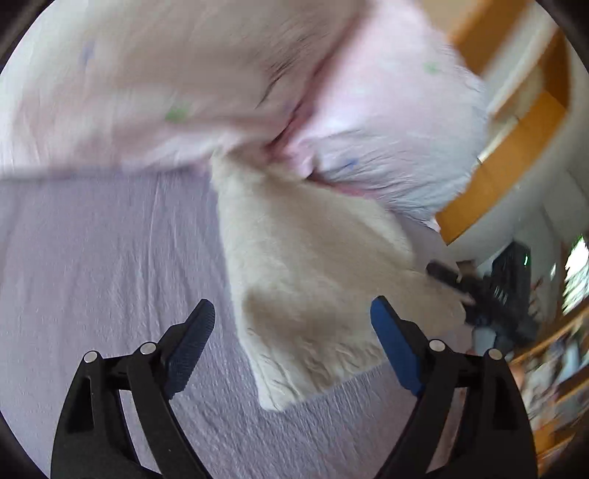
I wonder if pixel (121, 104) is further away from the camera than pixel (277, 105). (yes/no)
no
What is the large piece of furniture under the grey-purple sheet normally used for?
It looks like a bed, which is normally used for sleeping or resting.
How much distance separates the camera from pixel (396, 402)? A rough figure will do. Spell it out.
twenty-four centimetres
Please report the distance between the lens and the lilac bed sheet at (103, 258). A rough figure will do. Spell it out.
fourteen centimetres
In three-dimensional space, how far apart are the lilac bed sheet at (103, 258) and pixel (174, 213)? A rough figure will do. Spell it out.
nine centimetres
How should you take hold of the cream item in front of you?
Pinch it gently by an edge or corner, without catching the sheet underneath.
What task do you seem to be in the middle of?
I seem to be handling a cream-coloured cloth on a bed, perhaps to fold it or spread it out.
